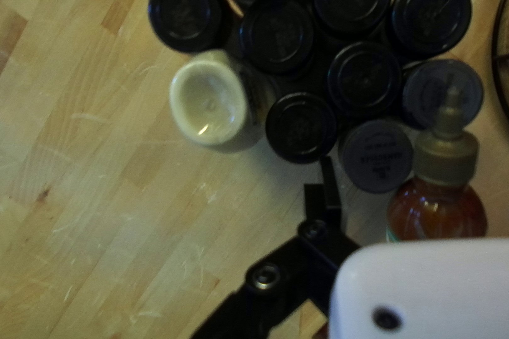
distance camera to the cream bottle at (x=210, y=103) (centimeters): 16.9
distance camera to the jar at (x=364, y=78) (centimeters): 18.9
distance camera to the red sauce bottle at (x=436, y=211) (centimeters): 18.5
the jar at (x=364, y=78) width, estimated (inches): 1.7
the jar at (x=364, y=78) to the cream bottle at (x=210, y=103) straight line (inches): 3.4
